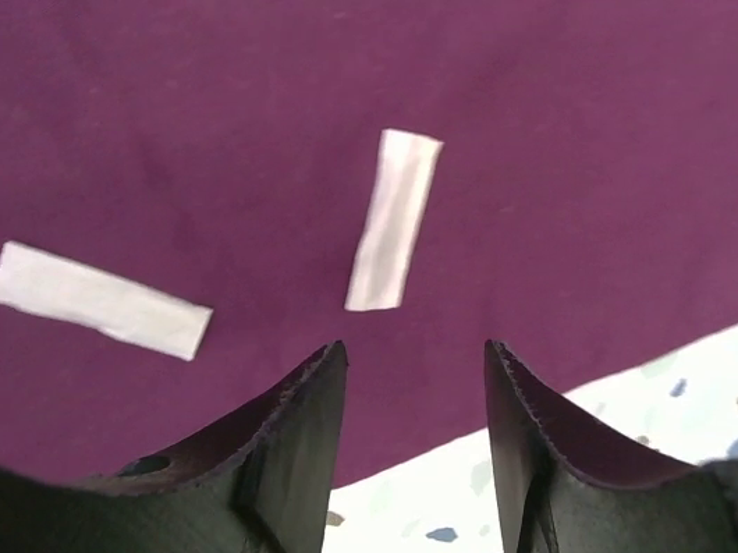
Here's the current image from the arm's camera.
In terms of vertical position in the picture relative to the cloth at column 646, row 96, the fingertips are further down.
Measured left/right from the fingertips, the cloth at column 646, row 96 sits 9.1 cm right.
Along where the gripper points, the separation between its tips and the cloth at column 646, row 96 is 11.4 cm.
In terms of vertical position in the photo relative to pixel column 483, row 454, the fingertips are further up.
